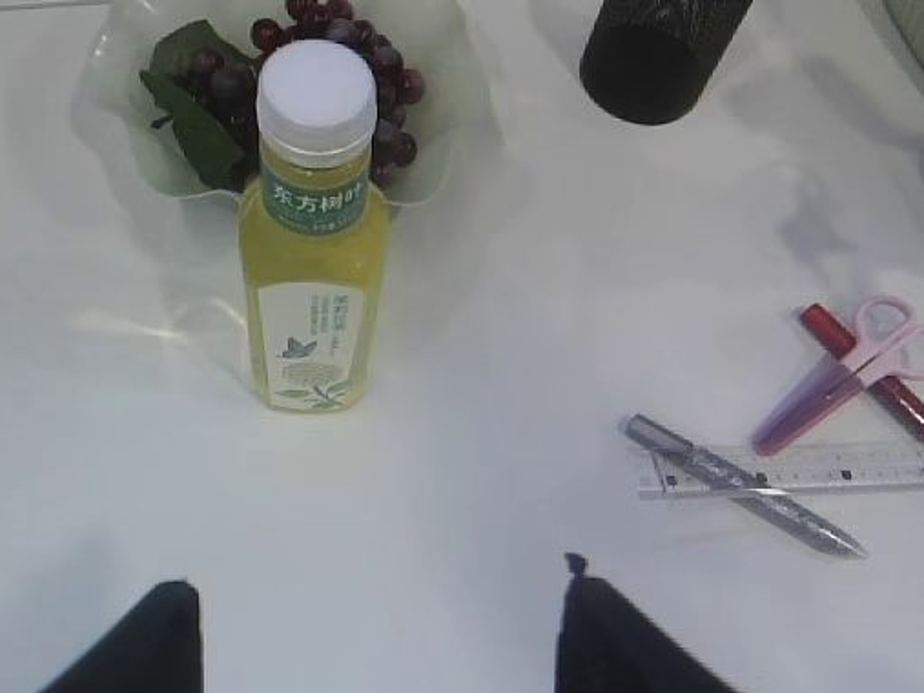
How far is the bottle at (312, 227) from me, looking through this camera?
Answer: About 0.336 m.
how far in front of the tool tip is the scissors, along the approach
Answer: About 0.361 m.
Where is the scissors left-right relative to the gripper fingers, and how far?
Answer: Right 0.249 m.
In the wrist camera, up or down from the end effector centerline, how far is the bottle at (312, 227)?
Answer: Up 0.015 m.
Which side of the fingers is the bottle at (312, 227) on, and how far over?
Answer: Left 0.023 m.
